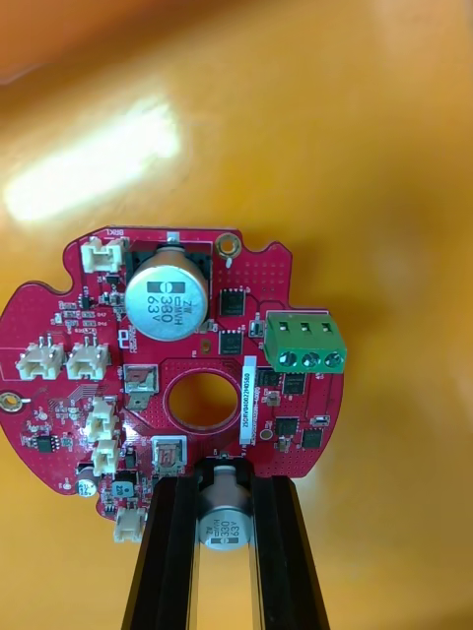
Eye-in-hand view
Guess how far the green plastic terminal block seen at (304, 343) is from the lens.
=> That's 8.7cm.
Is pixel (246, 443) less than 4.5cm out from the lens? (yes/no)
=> No
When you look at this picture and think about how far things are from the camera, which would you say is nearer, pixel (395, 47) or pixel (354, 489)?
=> Pixel (395, 47) is in front.
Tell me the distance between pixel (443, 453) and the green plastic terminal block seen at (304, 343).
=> Straight line: 7.7cm.
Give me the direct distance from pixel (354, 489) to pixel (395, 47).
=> About 13.2cm, straight-line.
